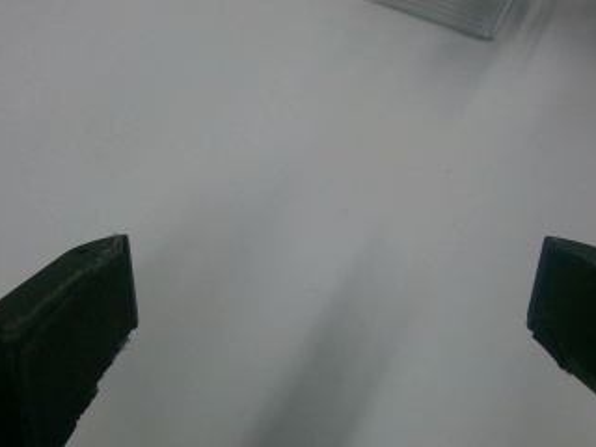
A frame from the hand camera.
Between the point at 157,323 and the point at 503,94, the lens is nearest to the point at 157,323.
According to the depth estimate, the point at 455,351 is 0.193 meters from the camera.
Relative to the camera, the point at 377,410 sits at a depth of 0.177 meters.
